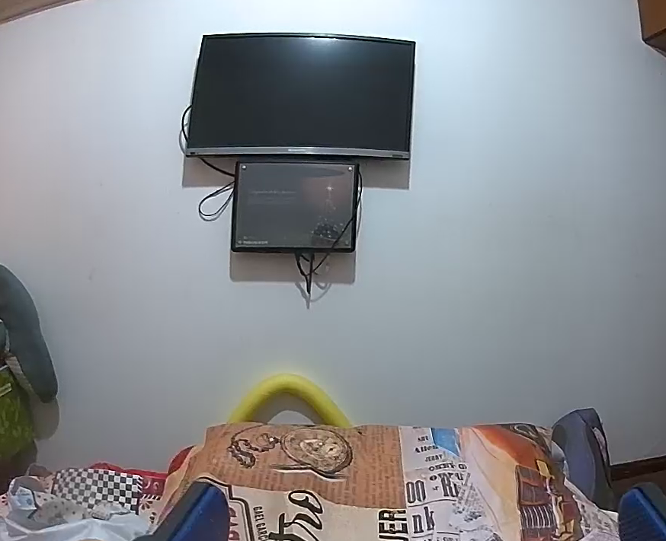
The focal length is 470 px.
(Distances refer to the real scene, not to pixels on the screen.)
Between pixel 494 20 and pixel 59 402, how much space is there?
2.144m

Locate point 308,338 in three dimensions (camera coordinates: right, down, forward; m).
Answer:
(-0.084, 0.222, 1.547)

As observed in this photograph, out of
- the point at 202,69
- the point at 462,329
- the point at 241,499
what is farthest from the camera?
the point at 462,329

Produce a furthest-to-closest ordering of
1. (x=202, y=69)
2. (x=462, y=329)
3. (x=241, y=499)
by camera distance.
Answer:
1. (x=462, y=329)
2. (x=202, y=69)
3. (x=241, y=499)

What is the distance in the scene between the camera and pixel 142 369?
1.508 m

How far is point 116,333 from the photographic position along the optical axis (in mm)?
1499

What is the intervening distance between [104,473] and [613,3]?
8.150 ft

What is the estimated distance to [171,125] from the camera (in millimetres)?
1498

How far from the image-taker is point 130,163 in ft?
4.901

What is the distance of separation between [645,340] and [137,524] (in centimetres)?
192.4

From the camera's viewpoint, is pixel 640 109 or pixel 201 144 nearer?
pixel 201 144

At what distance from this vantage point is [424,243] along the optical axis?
156.2 centimetres

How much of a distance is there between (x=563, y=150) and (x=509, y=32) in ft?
1.693

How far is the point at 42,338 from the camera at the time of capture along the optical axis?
4.625 feet

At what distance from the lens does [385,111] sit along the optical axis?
147.8cm

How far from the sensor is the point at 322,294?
1546 mm

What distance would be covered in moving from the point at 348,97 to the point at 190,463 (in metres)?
1.178

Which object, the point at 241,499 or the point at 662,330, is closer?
the point at 241,499

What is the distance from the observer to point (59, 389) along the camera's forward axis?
4.864 ft

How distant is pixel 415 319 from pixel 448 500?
0.955 meters

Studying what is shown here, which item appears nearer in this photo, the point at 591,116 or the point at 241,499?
the point at 241,499

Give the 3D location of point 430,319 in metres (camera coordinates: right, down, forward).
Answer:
(0.333, 0.165, 1.570)

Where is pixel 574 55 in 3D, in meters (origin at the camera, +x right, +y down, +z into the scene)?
(0.906, -0.921, 1.577)
